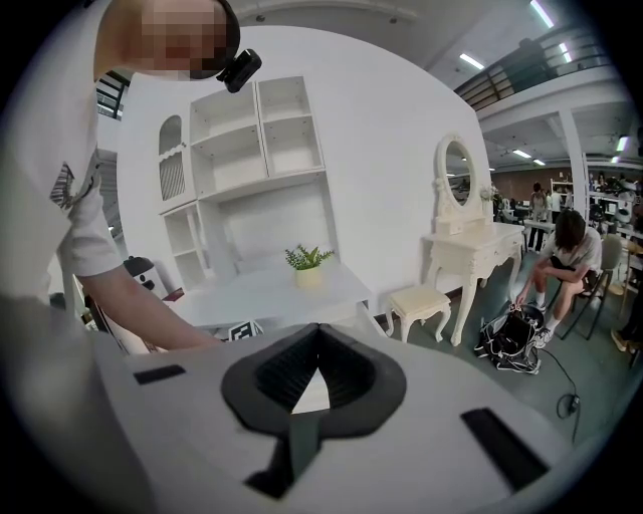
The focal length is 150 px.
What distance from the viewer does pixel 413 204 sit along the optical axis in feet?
3.425

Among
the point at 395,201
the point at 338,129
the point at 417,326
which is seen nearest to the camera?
the point at 338,129

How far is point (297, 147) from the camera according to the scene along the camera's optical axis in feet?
2.892

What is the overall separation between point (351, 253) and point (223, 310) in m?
0.860

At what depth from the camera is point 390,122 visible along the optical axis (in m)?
0.870

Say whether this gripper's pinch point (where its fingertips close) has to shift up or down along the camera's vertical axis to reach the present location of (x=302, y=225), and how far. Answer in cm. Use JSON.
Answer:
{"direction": "up", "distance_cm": 23.8}

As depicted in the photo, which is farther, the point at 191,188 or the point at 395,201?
the point at 395,201

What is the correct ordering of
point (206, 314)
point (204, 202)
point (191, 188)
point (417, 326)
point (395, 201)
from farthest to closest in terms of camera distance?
point (417, 326)
point (395, 201)
point (204, 202)
point (191, 188)
point (206, 314)

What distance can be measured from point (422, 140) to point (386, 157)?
0.418 metres

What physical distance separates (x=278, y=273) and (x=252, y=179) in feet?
2.092

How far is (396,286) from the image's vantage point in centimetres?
120.9

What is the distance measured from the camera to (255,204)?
0.953 meters

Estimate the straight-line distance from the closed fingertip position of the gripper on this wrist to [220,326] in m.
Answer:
0.544

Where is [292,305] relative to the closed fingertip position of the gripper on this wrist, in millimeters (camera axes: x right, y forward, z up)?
(-91, 415, -140)

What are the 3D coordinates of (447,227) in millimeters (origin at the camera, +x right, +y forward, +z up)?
(971, 944, 189)

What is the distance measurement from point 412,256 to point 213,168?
1.648m

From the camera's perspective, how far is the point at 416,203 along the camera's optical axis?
41.14 inches

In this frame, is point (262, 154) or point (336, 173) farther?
point (336, 173)

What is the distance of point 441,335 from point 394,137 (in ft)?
5.326

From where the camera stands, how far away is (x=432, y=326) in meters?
1.076

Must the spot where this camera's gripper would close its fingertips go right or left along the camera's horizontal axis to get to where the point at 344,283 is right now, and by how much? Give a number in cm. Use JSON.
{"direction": "right", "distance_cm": 10.7}

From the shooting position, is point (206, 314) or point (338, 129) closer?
point (206, 314)

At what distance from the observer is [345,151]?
2.959 ft

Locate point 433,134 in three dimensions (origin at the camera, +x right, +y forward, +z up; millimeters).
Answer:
(969, 909, 1011)

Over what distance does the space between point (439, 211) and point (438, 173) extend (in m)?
0.317

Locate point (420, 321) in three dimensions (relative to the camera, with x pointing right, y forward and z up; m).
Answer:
(0.924, 1.169, -0.642)

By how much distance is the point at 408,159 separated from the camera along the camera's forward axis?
3.123 feet
